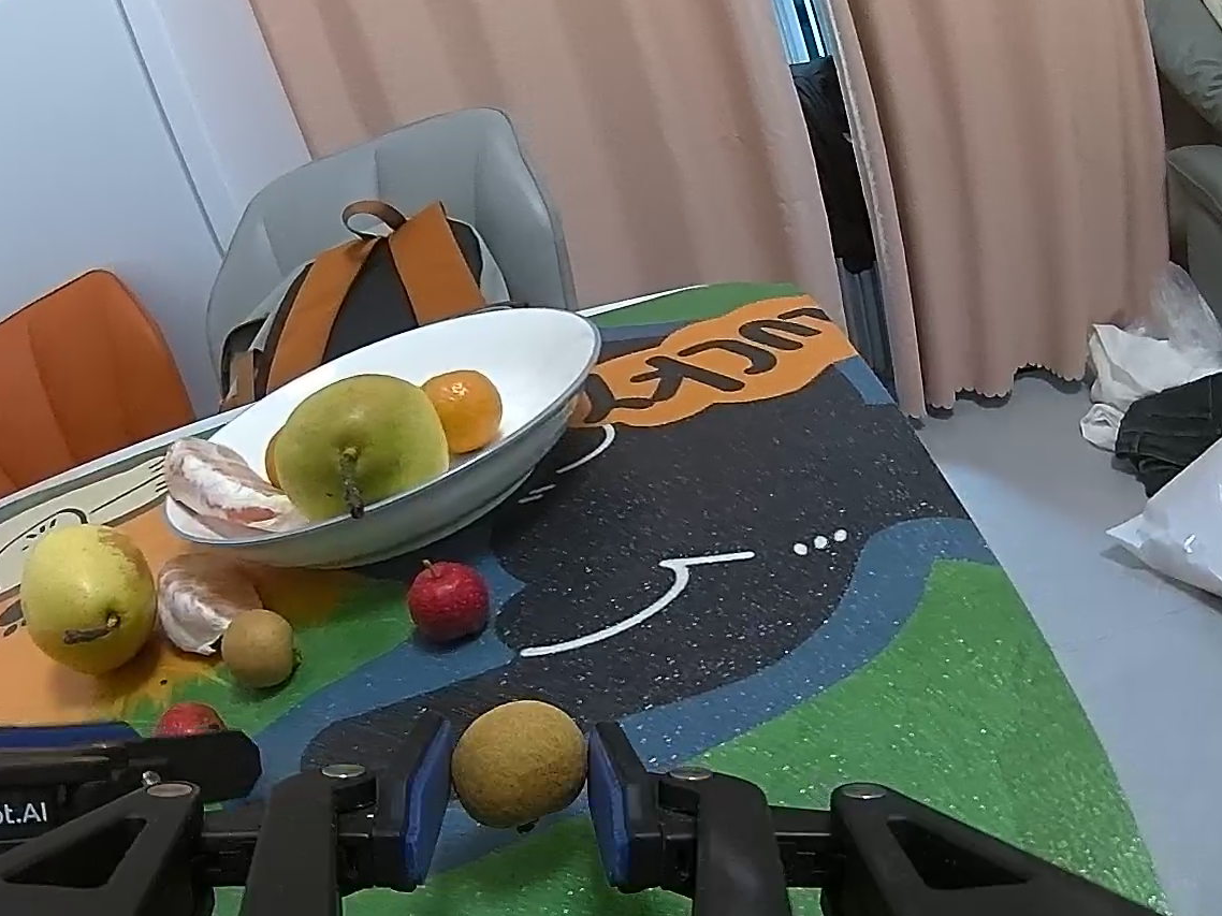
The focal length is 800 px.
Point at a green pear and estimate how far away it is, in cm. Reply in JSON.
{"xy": [365, 438], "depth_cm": 25.3}
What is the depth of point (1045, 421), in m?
1.453
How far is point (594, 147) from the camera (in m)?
1.392
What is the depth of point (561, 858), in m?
0.170
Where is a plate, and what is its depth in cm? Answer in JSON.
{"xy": [538, 357], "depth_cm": 37.0}
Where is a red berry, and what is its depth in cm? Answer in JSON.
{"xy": [449, 594], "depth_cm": 24.5}
